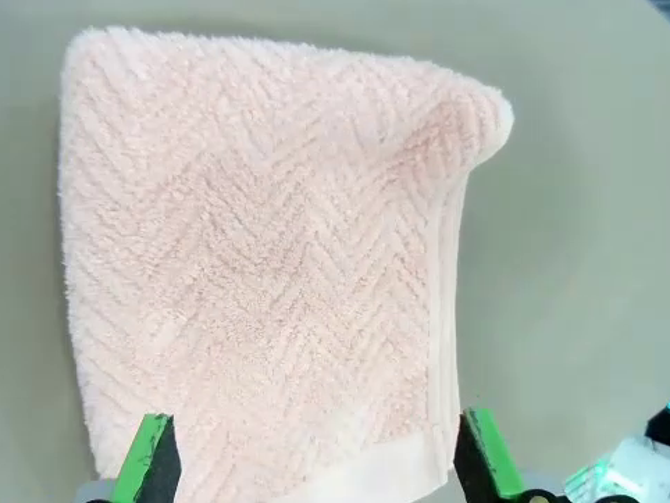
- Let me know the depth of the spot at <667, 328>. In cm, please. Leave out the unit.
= 62.1
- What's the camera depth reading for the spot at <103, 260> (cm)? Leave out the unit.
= 20.5
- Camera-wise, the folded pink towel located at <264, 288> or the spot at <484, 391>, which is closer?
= folded pink towel located at <264, 288>
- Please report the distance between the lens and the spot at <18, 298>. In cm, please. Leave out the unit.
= 20.3
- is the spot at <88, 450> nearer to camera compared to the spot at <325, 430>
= yes
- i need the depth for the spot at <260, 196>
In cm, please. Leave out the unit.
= 24.2
